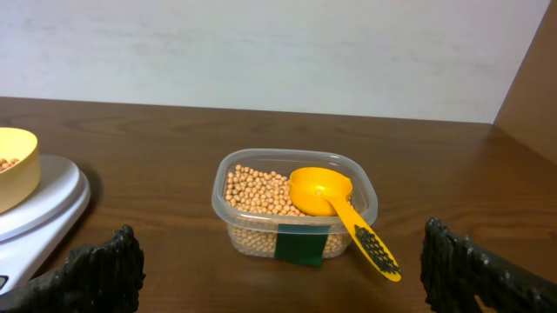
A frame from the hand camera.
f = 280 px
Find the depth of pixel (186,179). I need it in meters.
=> 0.392 meters.
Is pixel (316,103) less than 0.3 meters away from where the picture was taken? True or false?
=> False.
